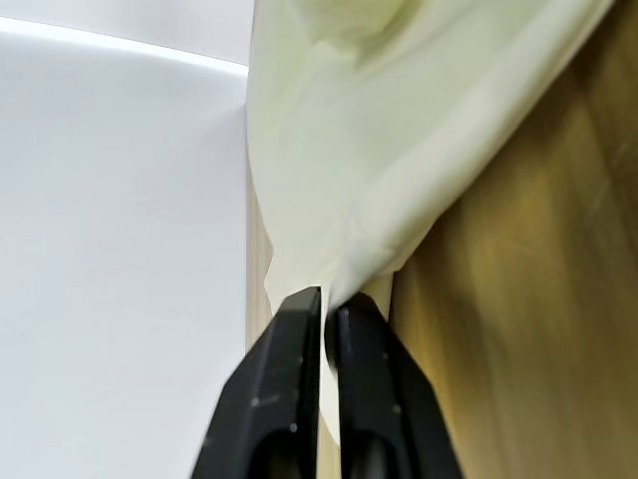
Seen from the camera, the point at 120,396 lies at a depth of 0.51 m.
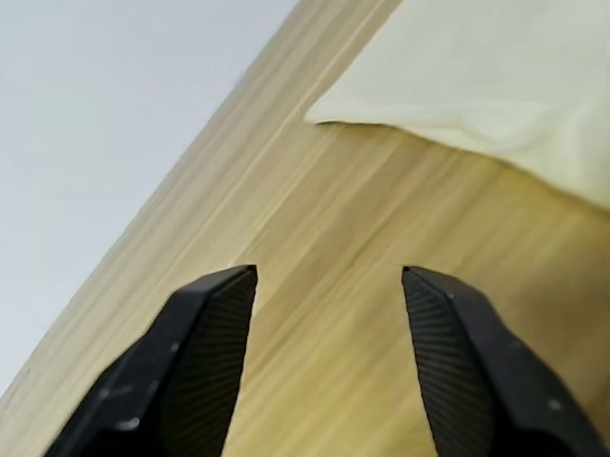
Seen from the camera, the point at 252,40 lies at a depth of 0.56 m.
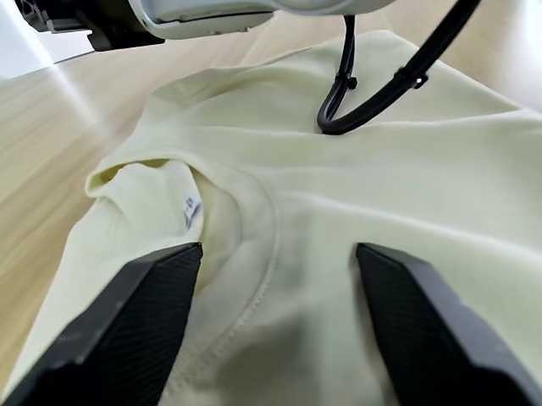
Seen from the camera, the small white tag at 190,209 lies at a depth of 0.13 m.
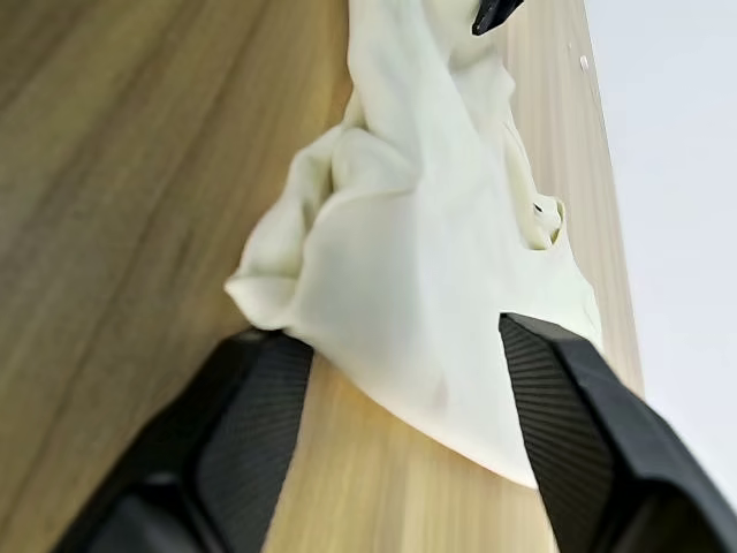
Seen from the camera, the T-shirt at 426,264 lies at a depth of 0.15 m.
